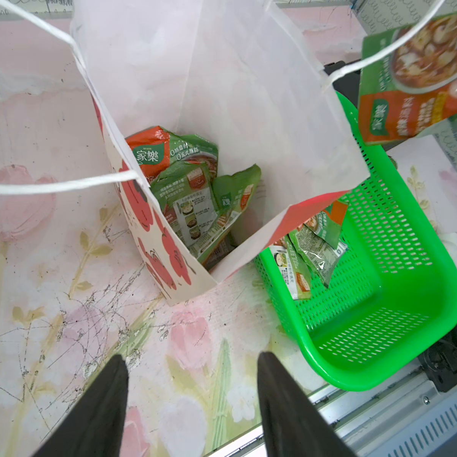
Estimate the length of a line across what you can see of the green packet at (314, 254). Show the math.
Real size ≈ 7.4 cm
Opposite edges: (292, 243), (336, 265)
Size in the image = √((336 - 292)² + (265 - 243)²) = 49 px
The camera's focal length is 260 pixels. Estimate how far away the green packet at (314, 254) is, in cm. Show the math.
Distance = focal length · real size / size in the image = 260 · 7.4 / 49 = 39.3 cm
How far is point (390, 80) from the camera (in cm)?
28.4
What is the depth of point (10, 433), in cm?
28.5
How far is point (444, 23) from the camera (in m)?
0.255
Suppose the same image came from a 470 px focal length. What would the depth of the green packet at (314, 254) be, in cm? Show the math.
Distance = focal length · real size / size in the image = 470 · 7.4 / 49 = 71.0 cm
